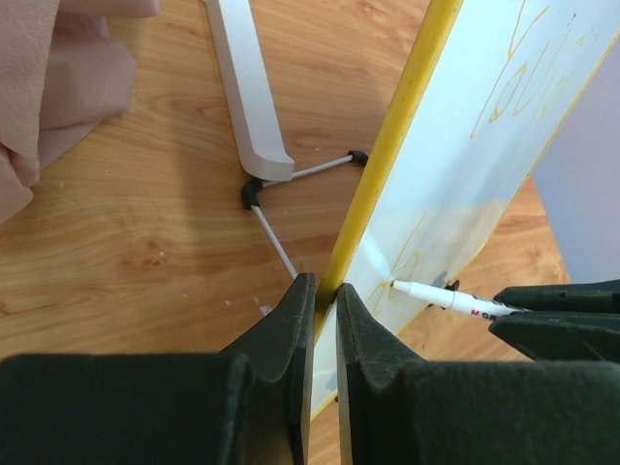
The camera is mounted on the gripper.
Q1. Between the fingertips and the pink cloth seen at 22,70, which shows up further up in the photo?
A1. The pink cloth seen at 22,70

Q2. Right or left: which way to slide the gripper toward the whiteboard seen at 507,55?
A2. Right

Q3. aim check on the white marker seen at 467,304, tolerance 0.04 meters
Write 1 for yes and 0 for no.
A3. 0

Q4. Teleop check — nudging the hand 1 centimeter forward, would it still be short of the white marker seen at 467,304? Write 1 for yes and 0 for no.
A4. 1

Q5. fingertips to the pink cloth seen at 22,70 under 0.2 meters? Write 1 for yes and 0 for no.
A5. 1

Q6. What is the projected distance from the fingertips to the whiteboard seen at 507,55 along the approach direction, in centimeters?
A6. 6.1 centimeters

